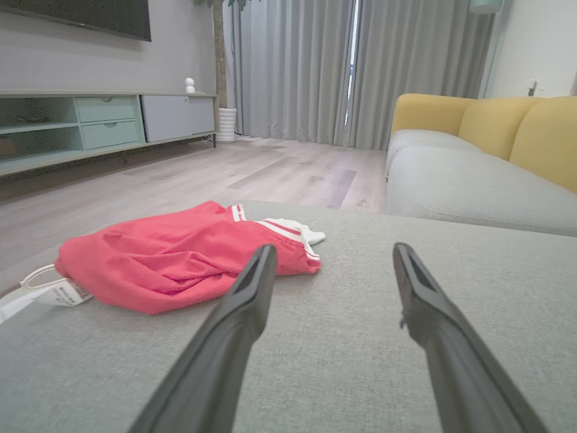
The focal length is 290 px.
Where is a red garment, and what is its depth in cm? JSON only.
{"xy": [157, 263], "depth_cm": 28.0}
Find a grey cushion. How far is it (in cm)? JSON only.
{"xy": [460, 187], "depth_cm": 78.2}
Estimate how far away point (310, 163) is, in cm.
260.4
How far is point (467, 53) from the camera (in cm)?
319.3
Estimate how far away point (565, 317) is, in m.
0.271
